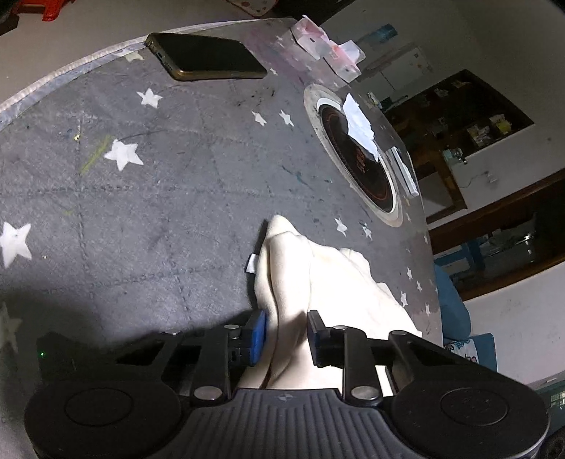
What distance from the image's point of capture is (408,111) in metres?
3.802

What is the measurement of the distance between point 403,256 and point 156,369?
0.445m

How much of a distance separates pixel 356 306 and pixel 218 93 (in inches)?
9.65

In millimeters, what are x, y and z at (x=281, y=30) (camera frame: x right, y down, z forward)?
(-5, -498, 535)

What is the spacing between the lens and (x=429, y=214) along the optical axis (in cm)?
253.6

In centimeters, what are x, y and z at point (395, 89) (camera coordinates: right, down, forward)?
(183.2, -235.2, 374.4)

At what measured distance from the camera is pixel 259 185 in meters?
0.229

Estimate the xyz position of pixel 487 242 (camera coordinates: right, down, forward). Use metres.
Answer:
(2.843, 0.116, 2.937)

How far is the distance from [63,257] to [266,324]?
4.73 inches

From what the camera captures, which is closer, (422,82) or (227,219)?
(227,219)

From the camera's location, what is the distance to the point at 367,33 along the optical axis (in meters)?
3.426

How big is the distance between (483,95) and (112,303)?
456.8 centimetres

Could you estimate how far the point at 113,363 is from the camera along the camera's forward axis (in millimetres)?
61

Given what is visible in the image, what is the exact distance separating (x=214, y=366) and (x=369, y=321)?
19.3cm

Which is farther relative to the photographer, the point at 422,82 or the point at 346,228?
the point at 422,82

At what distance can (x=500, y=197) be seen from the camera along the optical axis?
1.911 meters

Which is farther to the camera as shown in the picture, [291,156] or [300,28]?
[300,28]

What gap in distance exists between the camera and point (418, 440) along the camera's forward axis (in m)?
0.036

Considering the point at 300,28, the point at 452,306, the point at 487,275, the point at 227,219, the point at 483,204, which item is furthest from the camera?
the point at 487,275

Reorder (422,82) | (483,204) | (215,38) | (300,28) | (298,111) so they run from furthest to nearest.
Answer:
(422,82)
(483,204)
(300,28)
(298,111)
(215,38)

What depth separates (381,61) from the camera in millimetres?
3656

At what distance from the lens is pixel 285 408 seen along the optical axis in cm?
5.2

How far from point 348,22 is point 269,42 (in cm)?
440.3
